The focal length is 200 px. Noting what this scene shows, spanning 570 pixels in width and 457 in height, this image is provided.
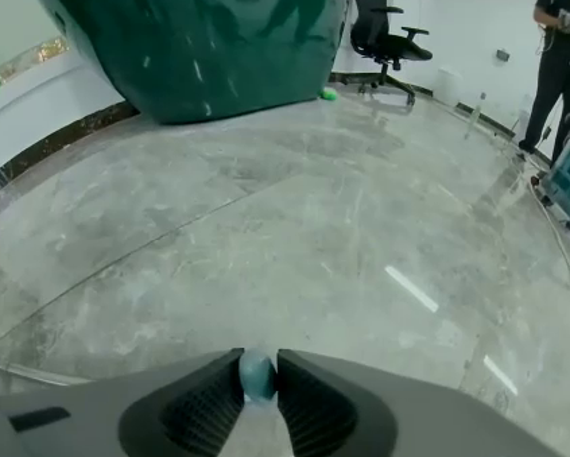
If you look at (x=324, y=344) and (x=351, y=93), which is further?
(x=351, y=93)

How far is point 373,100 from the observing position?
1.218m

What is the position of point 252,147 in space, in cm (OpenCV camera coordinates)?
(-7.9, -20.7, 50.0)

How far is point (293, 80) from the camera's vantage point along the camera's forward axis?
75.7cm

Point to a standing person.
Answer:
(562, 39)

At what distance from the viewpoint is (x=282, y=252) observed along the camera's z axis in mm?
265

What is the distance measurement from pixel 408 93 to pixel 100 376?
6.885 feet

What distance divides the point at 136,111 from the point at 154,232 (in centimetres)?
103.8

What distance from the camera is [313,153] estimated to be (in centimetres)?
49.5

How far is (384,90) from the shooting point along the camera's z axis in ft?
5.947

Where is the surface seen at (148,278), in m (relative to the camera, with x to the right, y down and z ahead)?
(-0.173, 0.061, 0.219)

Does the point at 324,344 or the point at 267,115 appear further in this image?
the point at 267,115

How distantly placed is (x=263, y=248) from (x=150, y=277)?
155 mm

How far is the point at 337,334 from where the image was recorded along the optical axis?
19.2cm

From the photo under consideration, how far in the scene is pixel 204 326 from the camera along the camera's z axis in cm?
18.5

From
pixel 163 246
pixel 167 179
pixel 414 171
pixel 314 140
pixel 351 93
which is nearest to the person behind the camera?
pixel 163 246

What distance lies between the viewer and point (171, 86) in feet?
1.657

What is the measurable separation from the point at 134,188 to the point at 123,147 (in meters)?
0.331
